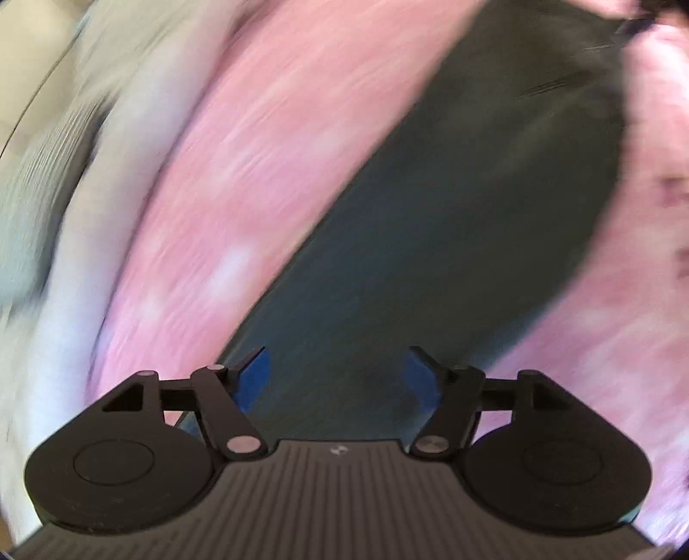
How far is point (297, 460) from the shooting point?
0.198 ft

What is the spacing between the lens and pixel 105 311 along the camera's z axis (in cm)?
40.1

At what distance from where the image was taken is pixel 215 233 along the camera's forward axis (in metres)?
0.372

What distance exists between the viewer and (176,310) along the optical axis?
37.2 cm

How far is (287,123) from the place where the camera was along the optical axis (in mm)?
372

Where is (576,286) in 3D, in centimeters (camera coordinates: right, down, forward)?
(19.8, 0.4, 21.7)

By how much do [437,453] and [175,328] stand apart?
1.259ft

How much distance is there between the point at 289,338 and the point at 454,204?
0.647ft

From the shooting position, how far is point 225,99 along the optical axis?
1.436ft

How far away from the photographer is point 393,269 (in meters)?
0.279

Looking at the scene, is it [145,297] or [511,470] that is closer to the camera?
[511,470]

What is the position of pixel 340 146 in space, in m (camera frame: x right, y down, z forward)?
(0.000, -0.149, 0.332)

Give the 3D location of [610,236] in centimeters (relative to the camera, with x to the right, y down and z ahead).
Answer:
(24.2, -4.1, 21.0)

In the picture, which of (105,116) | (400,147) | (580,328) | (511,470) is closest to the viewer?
(511,470)

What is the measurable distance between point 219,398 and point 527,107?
0.360 metres

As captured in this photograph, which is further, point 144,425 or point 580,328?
point 580,328

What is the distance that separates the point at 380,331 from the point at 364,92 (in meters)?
0.281

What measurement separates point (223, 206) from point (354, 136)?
0.593ft

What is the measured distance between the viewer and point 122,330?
1.335 ft

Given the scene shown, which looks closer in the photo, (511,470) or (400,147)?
(511,470)

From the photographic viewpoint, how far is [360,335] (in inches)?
10.88

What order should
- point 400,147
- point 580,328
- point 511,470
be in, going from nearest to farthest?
point 511,470, point 580,328, point 400,147
